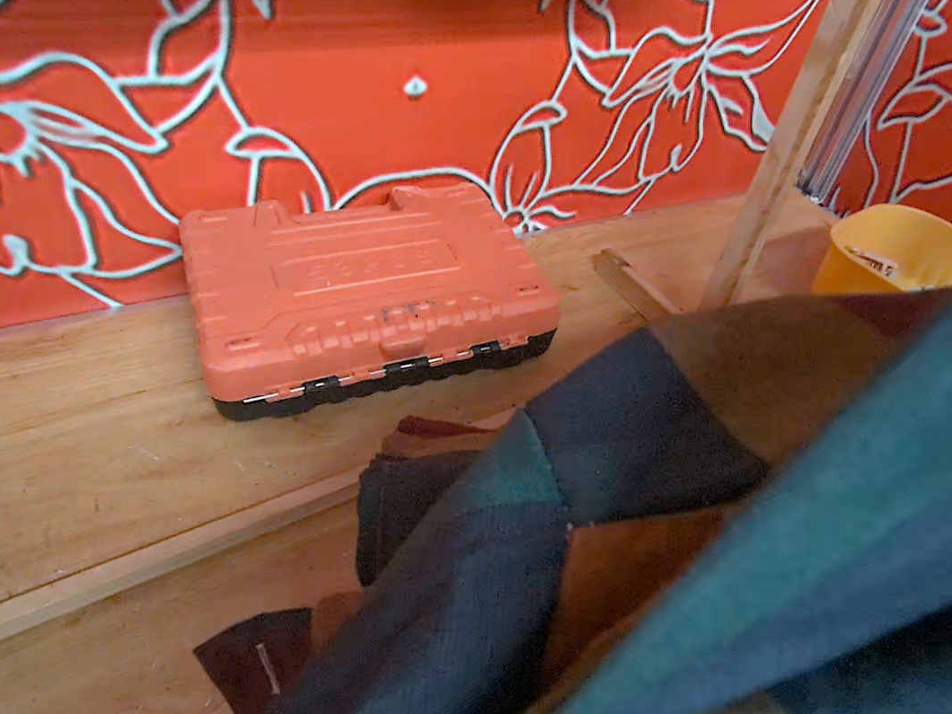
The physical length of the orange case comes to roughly 260 millimeters.
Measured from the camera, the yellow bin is 639 millimeters away.
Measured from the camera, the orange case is 446 millimeters away.
